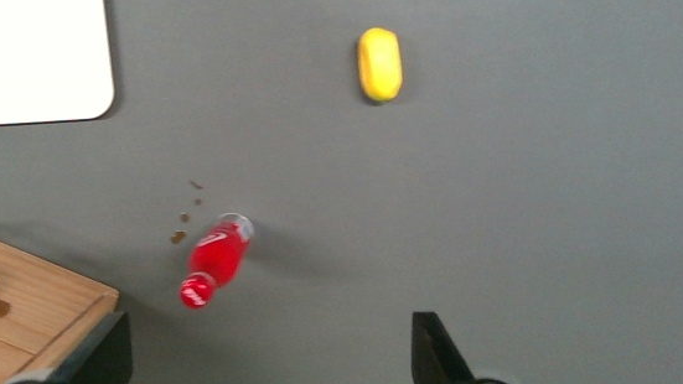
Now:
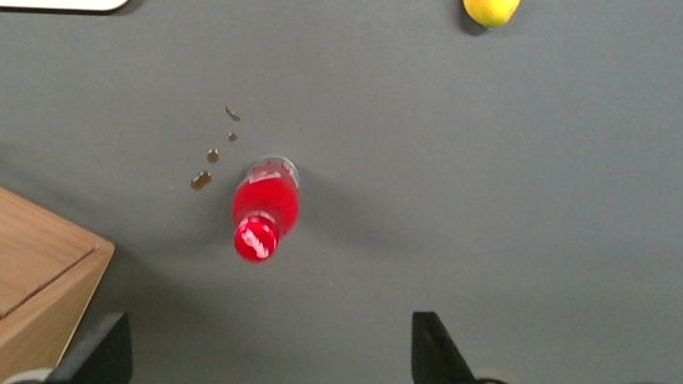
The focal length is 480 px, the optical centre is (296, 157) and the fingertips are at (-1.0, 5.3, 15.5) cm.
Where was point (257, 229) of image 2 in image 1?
[195, 285]
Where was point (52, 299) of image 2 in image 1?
[70, 339]
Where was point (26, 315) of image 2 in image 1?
[51, 354]
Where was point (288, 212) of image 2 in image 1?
[227, 266]
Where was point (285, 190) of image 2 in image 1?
[225, 249]
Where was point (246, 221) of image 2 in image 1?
[188, 279]
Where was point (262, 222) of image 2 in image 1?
[200, 280]
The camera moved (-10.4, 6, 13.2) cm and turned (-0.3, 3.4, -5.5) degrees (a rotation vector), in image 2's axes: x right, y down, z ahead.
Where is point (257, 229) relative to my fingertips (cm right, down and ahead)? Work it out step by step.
Same point in image 1: (195, 285)
Lens distortion: small
Corrected for the turn = (195, 285) rotated by (0.3, -3.4, 5.5) degrees = (153, 272)
Disparity in x = 153 − 257 = -104 px
Pixels from centre = 153 − 296 = -143 px
Depth = (focal length × move right − pixels from centre × move ahead) / disparity = (480 × (-10.4) − (-143) × 13.2) / (-104) = (-4992 − (-1887.6)) / (-104) = -3104.4 / (-104) = 29.9 cm
Right of the camera = (x − centre x) × depth / focal length = (257 − 296) × 29.9 / 480 = -2.4 cm
Down from the camera = (y − centre y) × depth / focal length = (229 − 157) × 29.9 / 480 = 4.5 cm
Offset = (right, down, depth) − fingertips = (-2.4, 4.5, 29.9) − (-1.0, 5.3, 15.5) = (-1.4, -0.8, 14.4) cm
Between the fingers? no
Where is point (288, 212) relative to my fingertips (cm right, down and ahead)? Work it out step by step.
Same point in image 1: (227, 266)
Lens distortion: small
Corrected for the turn = (227, 266) rotated by (0.3, -3.4, 5.5) degrees = (188, 256)
Disparity in x = 188 − 288 = -100 px
Pixels from centre = 188 − 296 = -108 px
Depth = (focal length × move right − pixels from centre × move ahead) / disparity = (480 × (-10.4) − (-108) × 13.2) / (-100) = (-4992 − (-1425.6)) / (-100) = -3566.4 / (-100) = 35.7 cm
Right of the camera = (x − centre x) × depth / focal length = (288 − 296) × 35.7 / 480 = -0.6 cm
Down from the camera = (y − centre y) × depth / focal length = (212 − 157) × 35.7 / 480 = 4.1 cm
Offset = (right, down, depth) − fingertips = (-0.6, 4.1, 35.7) − (-1.0, 5.3, 15.5) = (0.4, -1.2, 20.2) cm
Between the fingers? no
